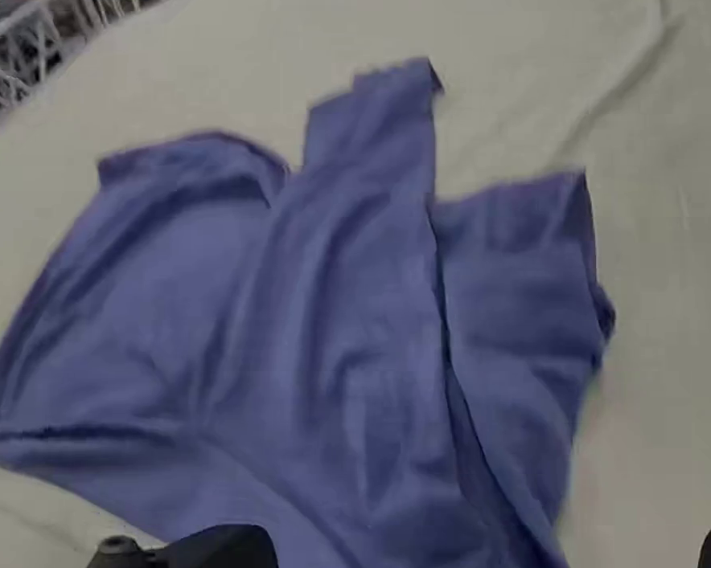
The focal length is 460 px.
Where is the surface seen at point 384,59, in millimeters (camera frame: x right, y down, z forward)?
(20, -254, 486)

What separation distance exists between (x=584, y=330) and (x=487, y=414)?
0.218 feet

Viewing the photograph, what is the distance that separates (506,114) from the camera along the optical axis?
36.1 cm

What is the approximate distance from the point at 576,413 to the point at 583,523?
5.3 cm

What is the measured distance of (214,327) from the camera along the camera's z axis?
278mm

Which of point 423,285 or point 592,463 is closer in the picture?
point 592,463

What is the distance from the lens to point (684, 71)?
1.174ft

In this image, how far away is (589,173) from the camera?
11.46 inches

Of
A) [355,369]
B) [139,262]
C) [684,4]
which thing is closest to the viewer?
[355,369]

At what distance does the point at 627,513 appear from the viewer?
156 millimetres

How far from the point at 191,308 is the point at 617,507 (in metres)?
0.273

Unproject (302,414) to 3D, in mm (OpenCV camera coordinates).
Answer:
(-28, 64, 223)

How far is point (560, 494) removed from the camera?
0.171 m

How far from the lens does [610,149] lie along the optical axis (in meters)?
0.302

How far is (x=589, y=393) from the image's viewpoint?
0.643ft

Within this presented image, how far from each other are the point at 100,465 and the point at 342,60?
0.475 metres

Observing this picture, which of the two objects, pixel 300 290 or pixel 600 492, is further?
pixel 300 290

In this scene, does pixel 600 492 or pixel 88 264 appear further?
pixel 88 264

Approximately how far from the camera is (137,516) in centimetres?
22.6

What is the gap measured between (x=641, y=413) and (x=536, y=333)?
6.6 cm

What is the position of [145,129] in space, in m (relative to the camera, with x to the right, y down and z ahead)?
(-0.280, -0.197, 0.550)

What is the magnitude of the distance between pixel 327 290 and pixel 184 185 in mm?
204

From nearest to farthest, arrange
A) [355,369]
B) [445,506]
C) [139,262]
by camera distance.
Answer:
[445,506] → [355,369] → [139,262]
